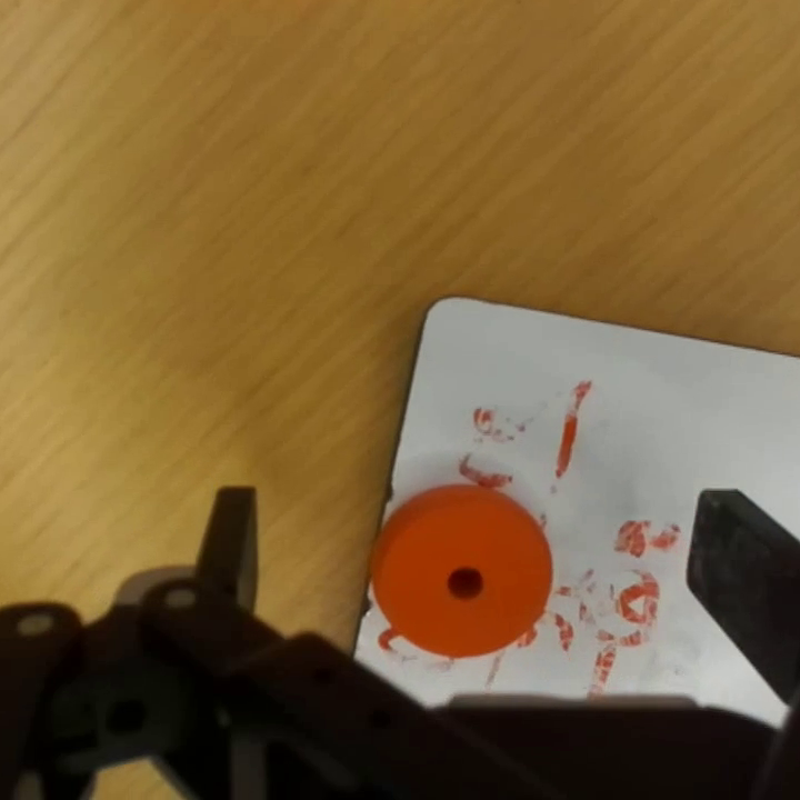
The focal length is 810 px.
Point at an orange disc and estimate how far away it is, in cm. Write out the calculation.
Location: (460, 551)
Opposite edges: (372, 571), (551, 571)
Size in pixels = 551 - 372 = 179 px
True size: about 3.7 cm
Depth = focal length * true size / size in pixels = 810 * 3.7 / 179 = 16.7 cm
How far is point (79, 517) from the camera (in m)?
0.183
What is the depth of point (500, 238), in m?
0.166
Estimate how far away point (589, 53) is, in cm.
15.7
